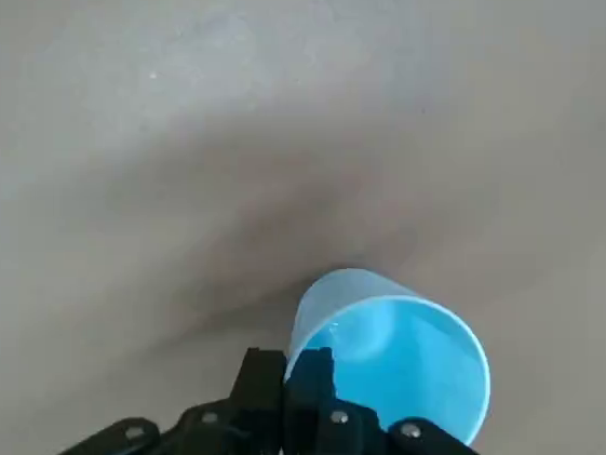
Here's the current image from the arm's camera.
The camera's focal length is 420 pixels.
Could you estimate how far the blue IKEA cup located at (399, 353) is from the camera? roughly 20.6 cm
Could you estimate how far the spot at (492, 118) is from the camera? roughly 21.8 cm
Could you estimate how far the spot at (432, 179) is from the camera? roughly 22.1 cm
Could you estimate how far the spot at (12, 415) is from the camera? roughly 22.2 cm
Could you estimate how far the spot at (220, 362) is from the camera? roughly 23.1 cm
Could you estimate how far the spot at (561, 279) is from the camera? roughly 24.9 cm
